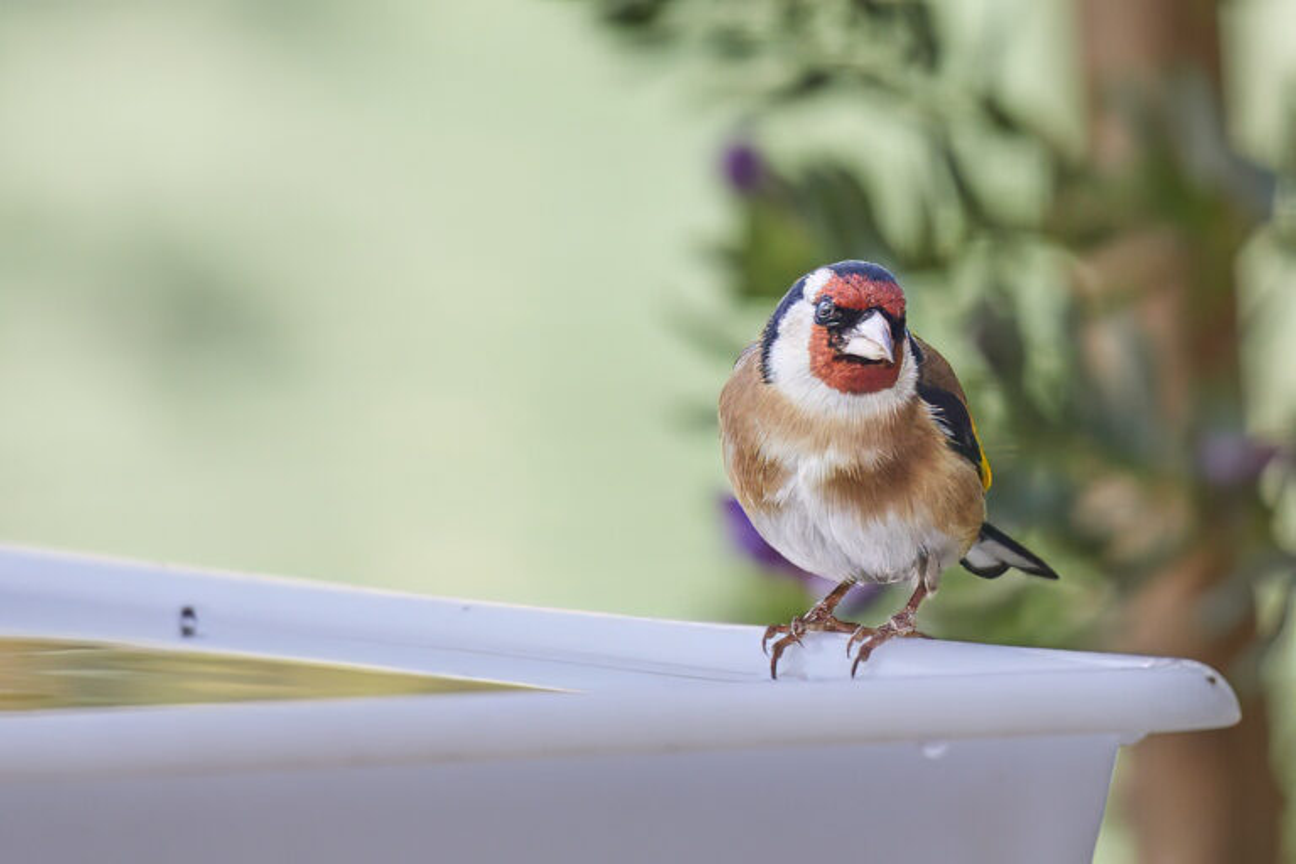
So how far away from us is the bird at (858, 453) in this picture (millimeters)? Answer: about 541 mm
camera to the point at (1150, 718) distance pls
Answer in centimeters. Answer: about 44.2 cm
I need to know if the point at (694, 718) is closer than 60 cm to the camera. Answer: yes
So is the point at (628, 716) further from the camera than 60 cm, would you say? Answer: no
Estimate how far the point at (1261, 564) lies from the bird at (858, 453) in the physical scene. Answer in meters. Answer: about 0.268 m
